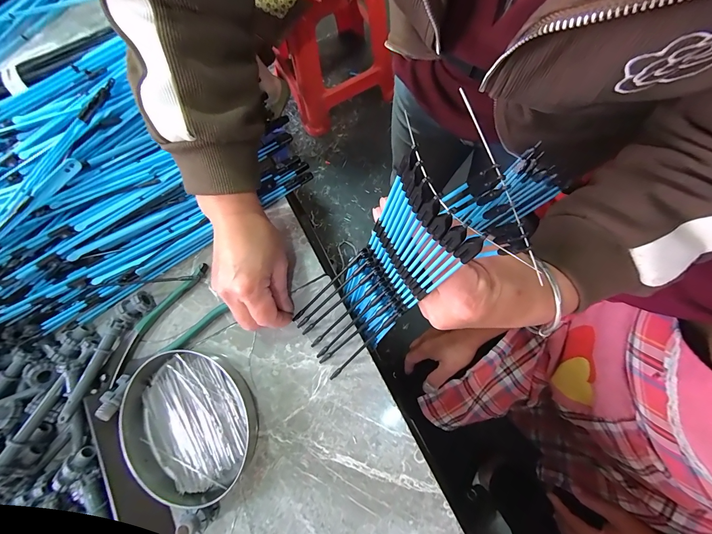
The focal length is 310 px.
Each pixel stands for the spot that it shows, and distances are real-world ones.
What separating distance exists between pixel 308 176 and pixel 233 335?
0.189m

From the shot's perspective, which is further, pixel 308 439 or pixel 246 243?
pixel 308 439

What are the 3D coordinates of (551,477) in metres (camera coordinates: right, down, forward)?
(0.328, 0.353, 0.519)

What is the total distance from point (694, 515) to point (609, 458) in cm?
8.3

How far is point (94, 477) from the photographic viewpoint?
0.914 feet

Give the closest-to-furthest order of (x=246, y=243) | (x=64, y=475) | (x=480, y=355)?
(x=246, y=243)
(x=64, y=475)
(x=480, y=355)

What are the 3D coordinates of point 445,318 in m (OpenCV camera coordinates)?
(0.055, 0.031, 0.191)

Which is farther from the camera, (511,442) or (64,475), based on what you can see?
(511,442)

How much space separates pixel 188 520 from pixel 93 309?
0.227m

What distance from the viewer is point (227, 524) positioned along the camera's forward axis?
0.281m

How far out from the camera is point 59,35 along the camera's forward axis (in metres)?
0.429

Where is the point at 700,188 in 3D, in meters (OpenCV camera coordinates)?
(0.215, -0.049, 0.193)

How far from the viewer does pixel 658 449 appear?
0.328m

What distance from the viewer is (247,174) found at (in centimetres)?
26.0

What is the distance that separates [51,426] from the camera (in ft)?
1.014

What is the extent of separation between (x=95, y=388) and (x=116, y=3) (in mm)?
325

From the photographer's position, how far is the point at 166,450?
29.5cm

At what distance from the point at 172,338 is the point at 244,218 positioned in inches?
6.54

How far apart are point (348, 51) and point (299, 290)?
147.1 centimetres

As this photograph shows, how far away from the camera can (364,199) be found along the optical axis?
1.200 meters

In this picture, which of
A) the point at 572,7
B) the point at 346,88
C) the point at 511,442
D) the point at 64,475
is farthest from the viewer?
the point at 346,88

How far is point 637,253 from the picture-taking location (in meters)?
0.202

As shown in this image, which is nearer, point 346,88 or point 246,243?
point 246,243
